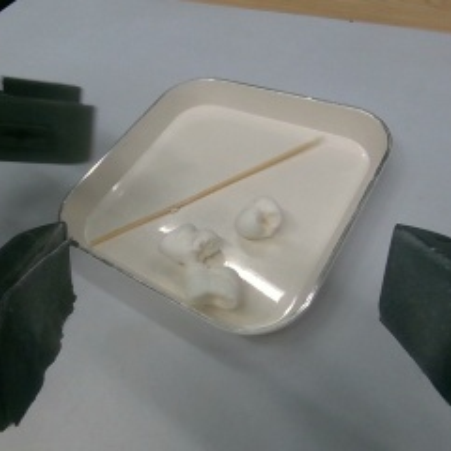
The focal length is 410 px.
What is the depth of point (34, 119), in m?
0.171
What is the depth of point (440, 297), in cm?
7.6
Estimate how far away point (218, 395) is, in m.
0.175
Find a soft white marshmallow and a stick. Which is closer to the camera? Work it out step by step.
Soft white marshmallow: pixel (260, 220), depth ≈ 21.1 cm
Stick: pixel (314, 141), depth ≈ 24.7 cm
Depths: 21.1 < 24.7
Closer to the camera: soft white marshmallow
